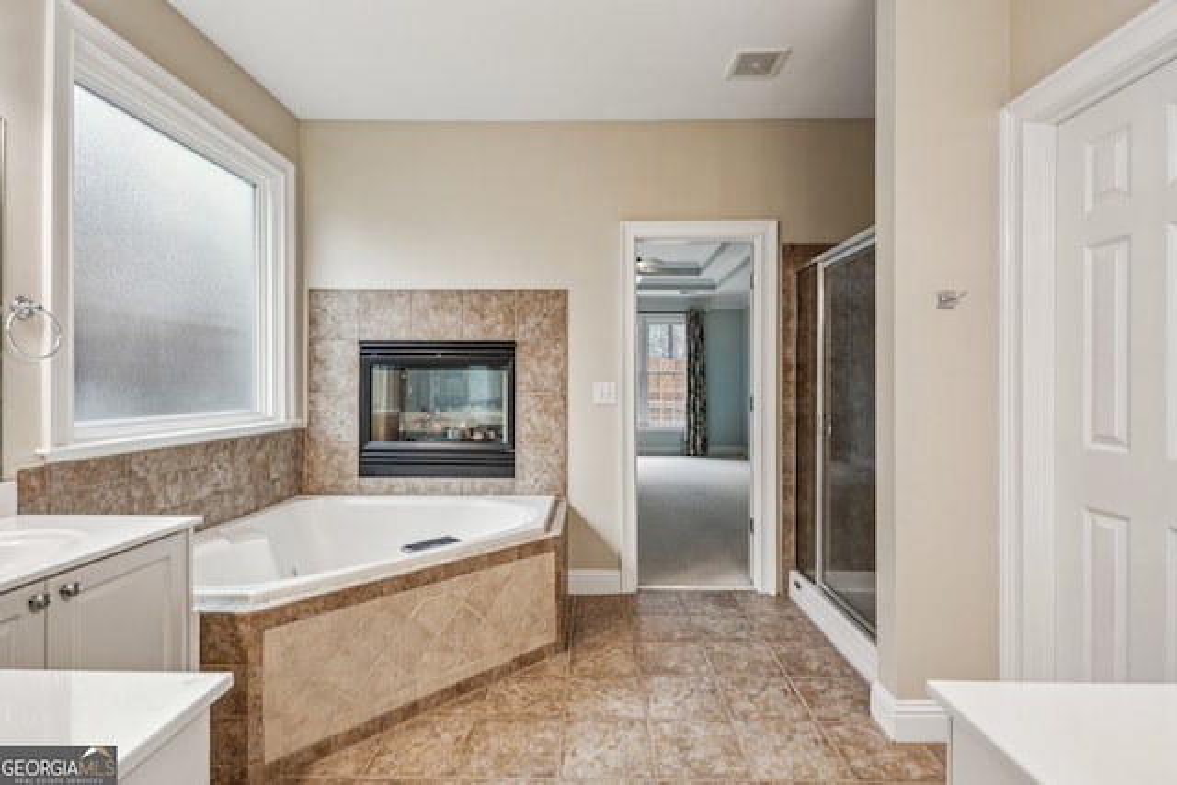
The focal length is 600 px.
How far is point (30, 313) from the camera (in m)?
1.678
